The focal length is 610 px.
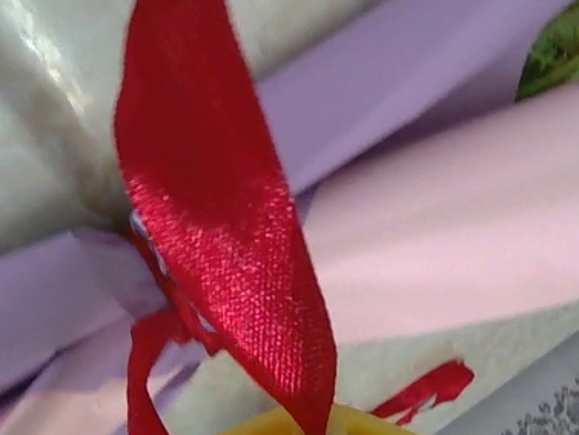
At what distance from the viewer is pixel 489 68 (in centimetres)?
23.0

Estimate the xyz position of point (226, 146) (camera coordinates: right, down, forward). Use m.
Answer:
(-0.007, -0.008, 0.071)

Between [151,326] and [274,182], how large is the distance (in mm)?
133

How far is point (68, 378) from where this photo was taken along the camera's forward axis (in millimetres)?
181

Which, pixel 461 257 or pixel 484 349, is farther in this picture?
pixel 484 349

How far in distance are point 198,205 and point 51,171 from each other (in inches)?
5.98

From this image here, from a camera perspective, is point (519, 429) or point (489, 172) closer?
point (489, 172)

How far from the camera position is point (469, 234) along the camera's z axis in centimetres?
21.7

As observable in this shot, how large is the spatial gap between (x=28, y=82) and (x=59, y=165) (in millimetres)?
34

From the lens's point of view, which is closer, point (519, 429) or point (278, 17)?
point (278, 17)

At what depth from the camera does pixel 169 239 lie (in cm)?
7.4

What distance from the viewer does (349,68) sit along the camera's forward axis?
0.201 m

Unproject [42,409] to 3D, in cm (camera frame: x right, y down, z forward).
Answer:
(-7.3, 5.7, 18.1)

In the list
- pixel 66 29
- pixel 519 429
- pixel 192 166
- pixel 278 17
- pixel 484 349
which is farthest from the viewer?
pixel 519 429

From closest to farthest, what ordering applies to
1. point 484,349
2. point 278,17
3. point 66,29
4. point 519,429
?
point 66,29
point 278,17
point 484,349
point 519,429

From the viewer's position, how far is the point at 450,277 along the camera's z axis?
0.219 meters

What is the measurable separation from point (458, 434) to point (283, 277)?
754mm

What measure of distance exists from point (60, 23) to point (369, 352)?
0.338m

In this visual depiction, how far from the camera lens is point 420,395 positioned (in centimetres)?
56.6

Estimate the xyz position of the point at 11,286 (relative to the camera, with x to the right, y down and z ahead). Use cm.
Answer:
(-8.5, 2.1, 18.7)

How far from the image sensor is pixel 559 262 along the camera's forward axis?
0.228 meters

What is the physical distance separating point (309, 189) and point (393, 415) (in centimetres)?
42.2

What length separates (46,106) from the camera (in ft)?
0.624
